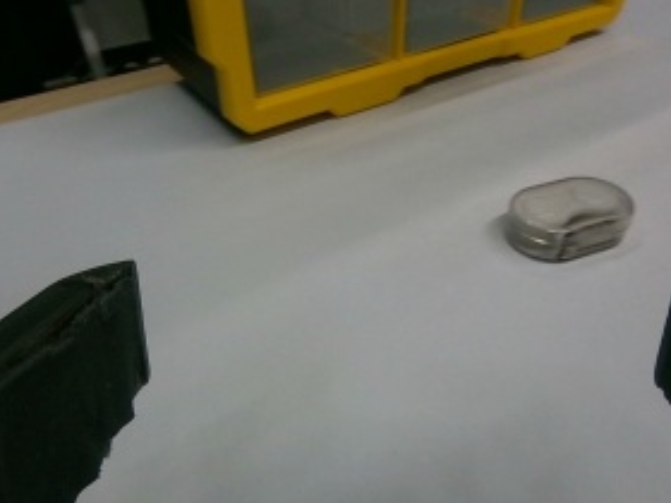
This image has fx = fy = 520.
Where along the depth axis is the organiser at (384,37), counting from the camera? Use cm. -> 36.9
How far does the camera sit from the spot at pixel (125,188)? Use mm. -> 307
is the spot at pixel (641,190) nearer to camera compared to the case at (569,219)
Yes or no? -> no
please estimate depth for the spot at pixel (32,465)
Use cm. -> 6.3
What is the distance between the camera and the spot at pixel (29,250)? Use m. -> 0.265
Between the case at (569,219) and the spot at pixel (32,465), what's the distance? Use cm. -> 23.8
